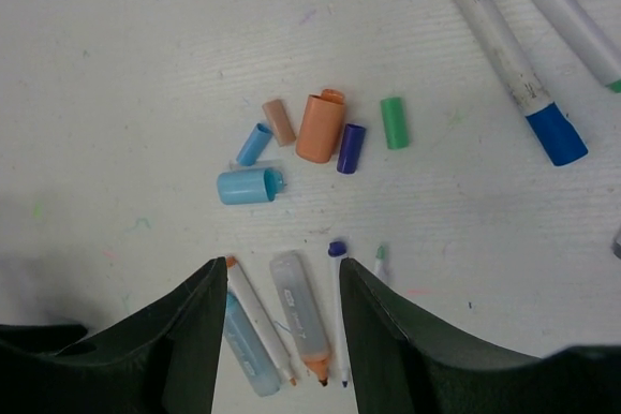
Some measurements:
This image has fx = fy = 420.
Need the light blue cap at (246, 186)'s length.
[A] 0.047 metres
[B] 0.100 metres
Answer:
A
How far from the white pen at (238, 282) is the light blue cap at (246, 186)?
[A] 0.039 metres
[B] 0.083 metres
Answer:
B
Any idea how wide the light blue cap at (246, 186) is?
Answer:
0.023 metres
I'm trying to figure out if the green end cap at (393, 105) or the white pen at (238, 282) is closer to the camera. Which?
[A] the white pen
[B] the green end cap
Answer:
B
